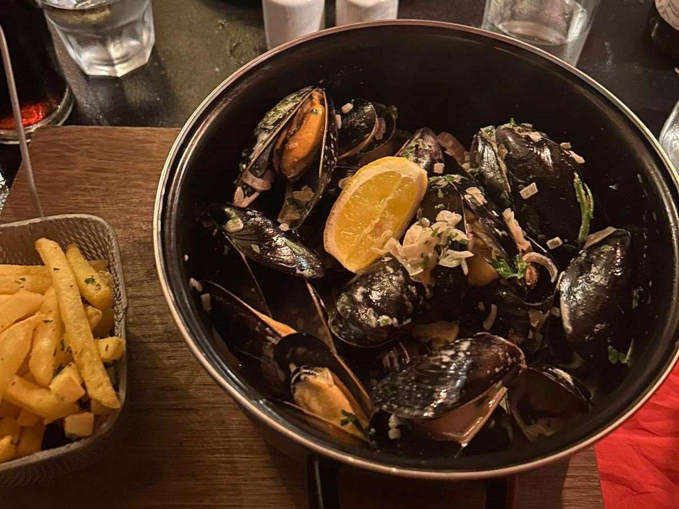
The estimate for the length of the chopped parsley garnish seen at (584, 206) is 1 inch.
The french fry seen at (77, 325) has a depth from the camera of 14 inches.
The estimated length of the open mussel shell seen at (448, 377) is 2 inches.
The estimated width of the lemon slice seen at (373, 210) is 1 inch.
Measured from the camera, the open mussel shell seen at (448, 377) is 13 inches away.
Of the mussel with orange flesh seen at (262, 149) and the chopped shallot seen at (515, 230), the bigger one in real life is the mussel with orange flesh.
